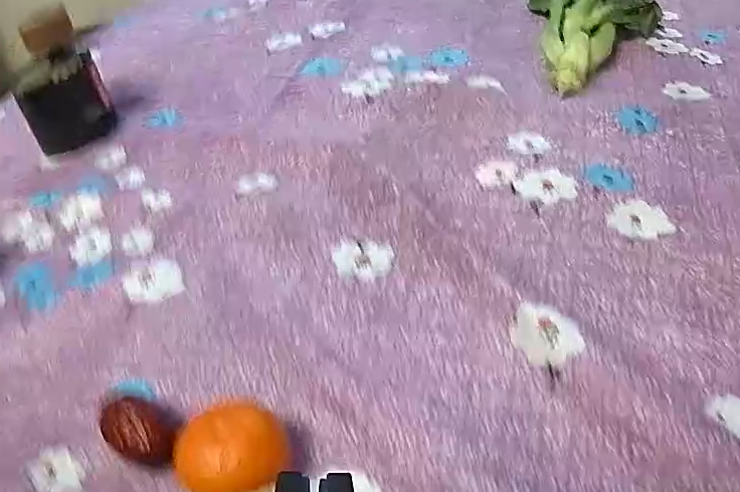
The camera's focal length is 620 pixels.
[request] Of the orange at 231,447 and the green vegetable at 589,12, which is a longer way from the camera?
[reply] the green vegetable
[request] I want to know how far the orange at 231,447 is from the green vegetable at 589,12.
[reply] ~32.7 cm
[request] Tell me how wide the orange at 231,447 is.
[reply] ~3.4 cm
